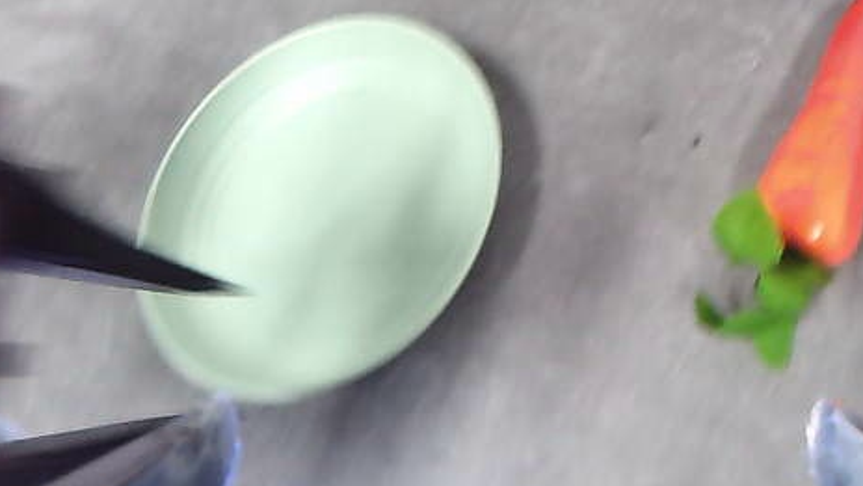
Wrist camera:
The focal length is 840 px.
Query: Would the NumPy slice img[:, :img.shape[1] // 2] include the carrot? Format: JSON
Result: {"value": "no"}
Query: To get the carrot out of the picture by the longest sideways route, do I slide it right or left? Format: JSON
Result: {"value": "left"}
